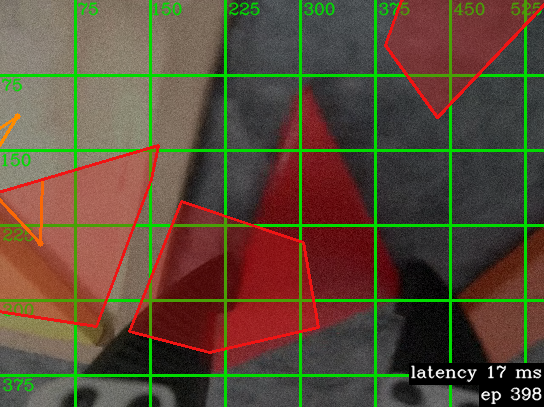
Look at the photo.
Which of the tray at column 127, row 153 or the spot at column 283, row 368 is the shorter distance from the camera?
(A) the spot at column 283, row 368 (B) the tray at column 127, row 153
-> B
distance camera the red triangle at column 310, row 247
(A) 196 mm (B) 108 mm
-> B
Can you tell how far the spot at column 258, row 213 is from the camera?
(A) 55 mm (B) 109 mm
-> B
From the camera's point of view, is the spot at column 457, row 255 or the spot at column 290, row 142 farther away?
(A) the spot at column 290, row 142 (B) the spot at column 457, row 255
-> B
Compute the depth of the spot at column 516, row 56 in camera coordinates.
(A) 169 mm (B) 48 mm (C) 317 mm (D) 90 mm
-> D
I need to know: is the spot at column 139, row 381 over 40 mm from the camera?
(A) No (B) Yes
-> B
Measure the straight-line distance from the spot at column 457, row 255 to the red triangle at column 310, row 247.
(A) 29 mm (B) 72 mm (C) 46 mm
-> C
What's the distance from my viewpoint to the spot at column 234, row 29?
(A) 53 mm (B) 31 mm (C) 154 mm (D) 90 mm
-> D
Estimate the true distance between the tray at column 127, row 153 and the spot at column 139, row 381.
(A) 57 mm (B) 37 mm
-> A
